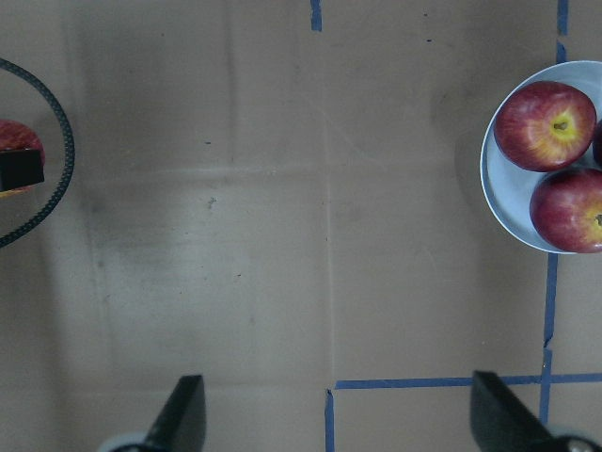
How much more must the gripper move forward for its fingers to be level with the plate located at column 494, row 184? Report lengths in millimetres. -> ~279 mm.
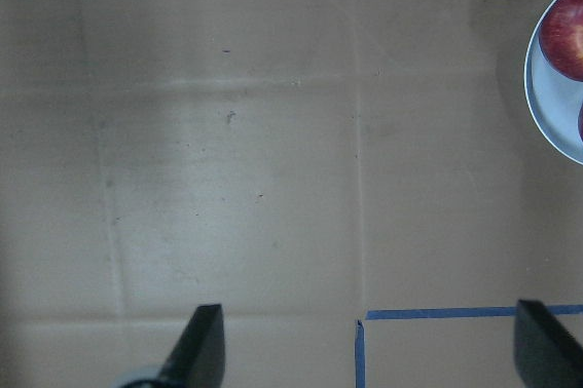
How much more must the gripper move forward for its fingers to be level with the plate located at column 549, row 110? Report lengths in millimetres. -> ~280 mm.
